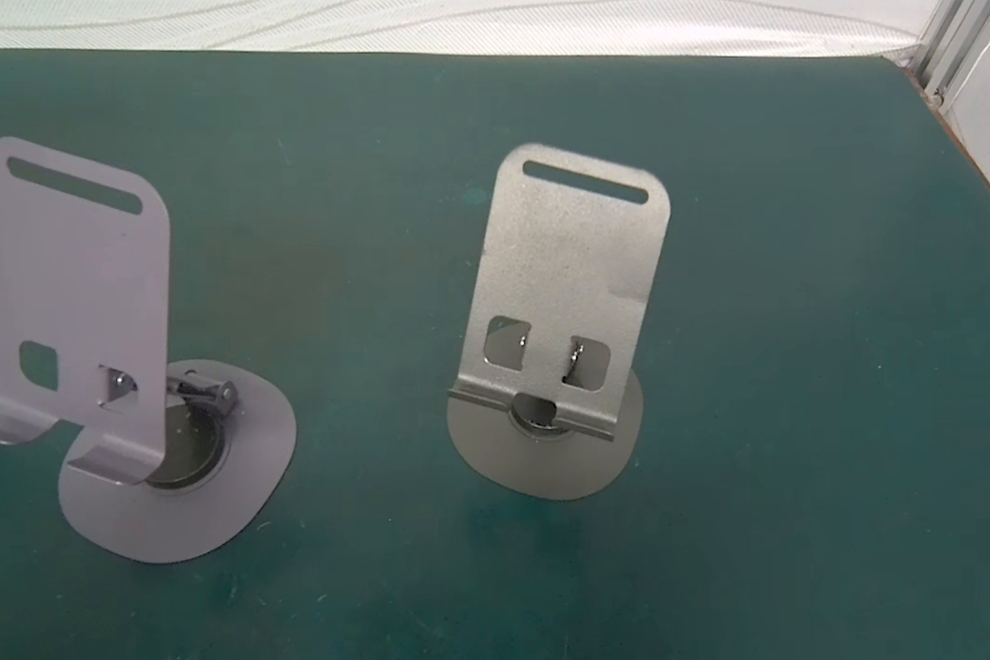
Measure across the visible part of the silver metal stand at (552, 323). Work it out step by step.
True size ≈ 5.8 cm
Endpoints: (470, 306), (636, 341)
Size in the image = √((636 - 470)² + (341 - 306)²) = 170 px
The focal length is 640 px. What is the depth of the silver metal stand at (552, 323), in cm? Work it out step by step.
Distance from the camera = focal length · true size / size in the image = 640 · 5.8 / 170 = 21.8 cm
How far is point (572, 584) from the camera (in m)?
0.240
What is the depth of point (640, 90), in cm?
41.8
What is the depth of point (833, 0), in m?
0.448
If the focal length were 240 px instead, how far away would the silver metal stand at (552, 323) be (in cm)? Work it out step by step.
Distance from the camera = focal length · true size / size in the image = 240 · 5.8 / 170 = 8.2 cm
